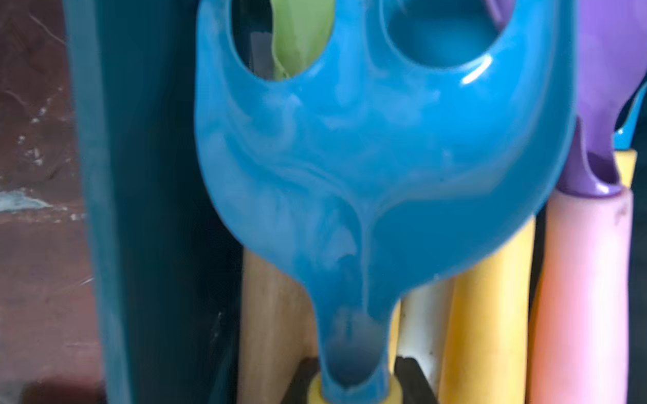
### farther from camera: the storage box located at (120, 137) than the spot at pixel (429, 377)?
No

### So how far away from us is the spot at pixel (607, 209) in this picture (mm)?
74 mm

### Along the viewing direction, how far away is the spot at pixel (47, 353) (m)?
0.153 m

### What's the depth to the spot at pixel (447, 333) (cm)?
10.0 cm

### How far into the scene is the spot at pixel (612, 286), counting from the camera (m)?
0.079 m

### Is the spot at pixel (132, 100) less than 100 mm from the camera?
Yes

